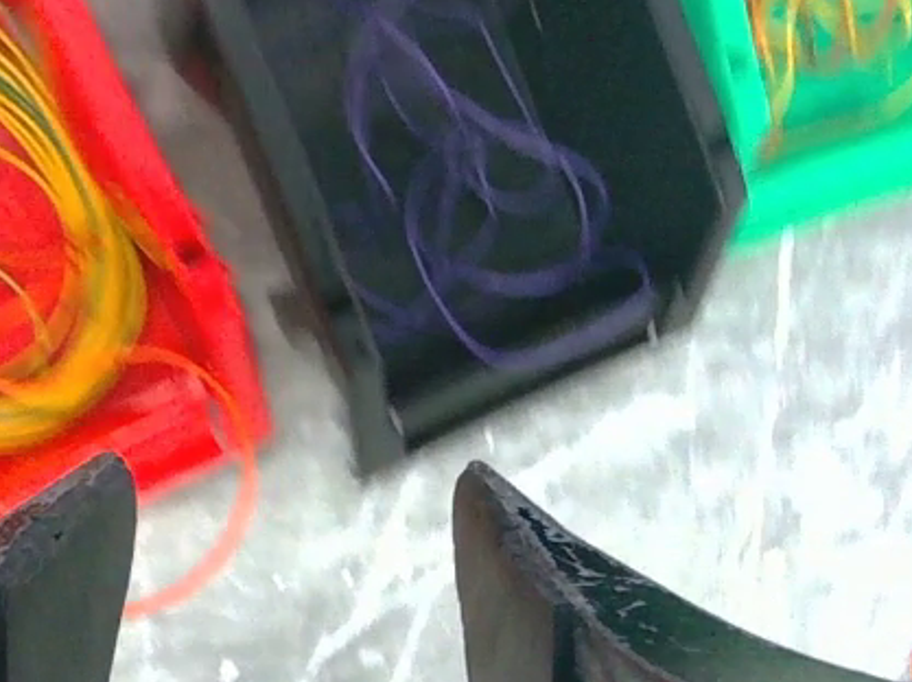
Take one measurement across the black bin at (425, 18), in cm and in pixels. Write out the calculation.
Physical size ≈ 11.9 cm
Edges: (249, 153), (678, 2)
Size in pixels = √((678 − 249)² + (153 − 2)²) = 455 px
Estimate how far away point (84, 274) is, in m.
0.284
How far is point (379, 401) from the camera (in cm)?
24.7
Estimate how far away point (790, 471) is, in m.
0.351
